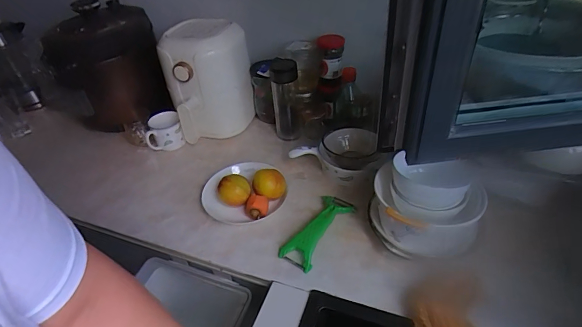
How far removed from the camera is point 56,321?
295 mm

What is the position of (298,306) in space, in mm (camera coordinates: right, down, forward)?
(12, 232, 573)

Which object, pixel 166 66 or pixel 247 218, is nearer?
pixel 247 218

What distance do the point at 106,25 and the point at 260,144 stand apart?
465 mm

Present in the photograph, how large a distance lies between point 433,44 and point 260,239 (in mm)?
457

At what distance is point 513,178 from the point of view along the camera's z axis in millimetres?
634

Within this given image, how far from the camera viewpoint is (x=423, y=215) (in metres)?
0.578

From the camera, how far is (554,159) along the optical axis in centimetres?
59.7

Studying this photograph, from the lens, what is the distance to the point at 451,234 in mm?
554

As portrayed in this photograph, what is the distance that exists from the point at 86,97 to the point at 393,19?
0.756 metres

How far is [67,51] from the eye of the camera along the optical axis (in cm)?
80.3

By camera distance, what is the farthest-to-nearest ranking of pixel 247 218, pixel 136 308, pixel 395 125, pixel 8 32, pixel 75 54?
pixel 8 32, pixel 75 54, pixel 247 218, pixel 395 125, pixel 136 308

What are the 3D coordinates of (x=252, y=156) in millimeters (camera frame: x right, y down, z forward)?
(-94, -18, 866)

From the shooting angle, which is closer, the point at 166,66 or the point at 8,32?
the point at 166,66

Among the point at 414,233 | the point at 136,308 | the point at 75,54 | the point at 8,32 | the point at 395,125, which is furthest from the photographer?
the point at 8,32

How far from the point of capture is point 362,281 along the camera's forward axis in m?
0.590

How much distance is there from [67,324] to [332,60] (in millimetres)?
694

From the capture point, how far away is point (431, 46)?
39.2 cm

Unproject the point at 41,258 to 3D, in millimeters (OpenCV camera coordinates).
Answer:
(-181, 68, 256)

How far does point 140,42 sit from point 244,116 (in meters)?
0.319

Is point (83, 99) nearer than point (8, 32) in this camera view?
Yes

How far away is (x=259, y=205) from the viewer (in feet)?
2.248

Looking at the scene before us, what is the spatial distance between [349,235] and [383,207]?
0.108m
